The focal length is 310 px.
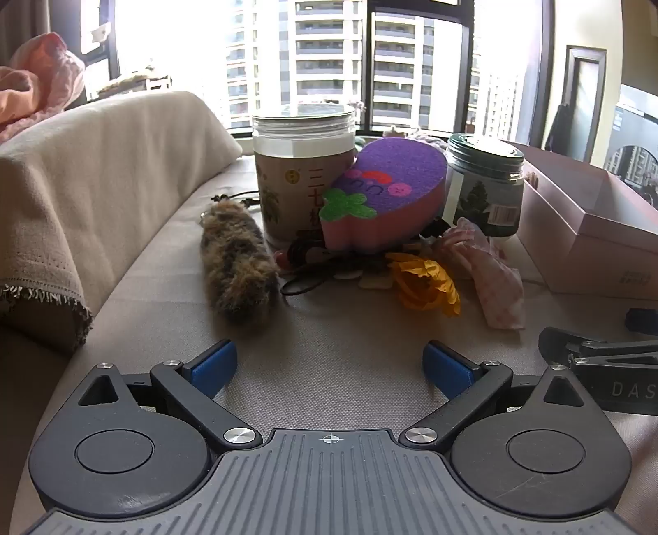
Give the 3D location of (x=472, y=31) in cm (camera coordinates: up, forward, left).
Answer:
(169.2, 152.6, -101.8)

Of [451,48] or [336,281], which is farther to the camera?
[451,48]

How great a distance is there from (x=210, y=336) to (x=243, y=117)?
2.361 m

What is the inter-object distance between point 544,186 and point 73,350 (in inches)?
18.91

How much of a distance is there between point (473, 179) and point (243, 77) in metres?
2.304

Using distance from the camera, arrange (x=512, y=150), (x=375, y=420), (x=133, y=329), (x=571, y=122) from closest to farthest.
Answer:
1. (x=375, y=420)
2. (x=133, y=329)
3. (x=512, y=150)
4. (x=571, y=122)

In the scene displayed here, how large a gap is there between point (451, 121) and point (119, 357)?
2.463 m

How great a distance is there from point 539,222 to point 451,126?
86.44 inches

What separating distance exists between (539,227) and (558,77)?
92.46 inches

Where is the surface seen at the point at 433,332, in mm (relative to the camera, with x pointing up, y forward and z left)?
(-50, 225, -80)

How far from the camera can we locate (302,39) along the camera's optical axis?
1.755 m

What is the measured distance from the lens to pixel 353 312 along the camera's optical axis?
244 millimetres

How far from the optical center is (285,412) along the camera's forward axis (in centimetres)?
17.5

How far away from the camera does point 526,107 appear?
1.862 metres

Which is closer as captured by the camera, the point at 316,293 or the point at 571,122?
the point at 316,293

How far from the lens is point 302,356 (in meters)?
0.210

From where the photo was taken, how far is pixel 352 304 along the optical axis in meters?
0.250

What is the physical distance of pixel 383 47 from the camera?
1750 millimetres

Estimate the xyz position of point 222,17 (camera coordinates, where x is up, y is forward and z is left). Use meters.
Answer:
(1.873, 1.614, 0.805)

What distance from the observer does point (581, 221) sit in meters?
0.204

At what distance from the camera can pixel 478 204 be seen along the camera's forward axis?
0.266 meters

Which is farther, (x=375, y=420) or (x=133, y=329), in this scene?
(x=133, y=329)

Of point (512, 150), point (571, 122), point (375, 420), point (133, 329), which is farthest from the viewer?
point (571, 122)
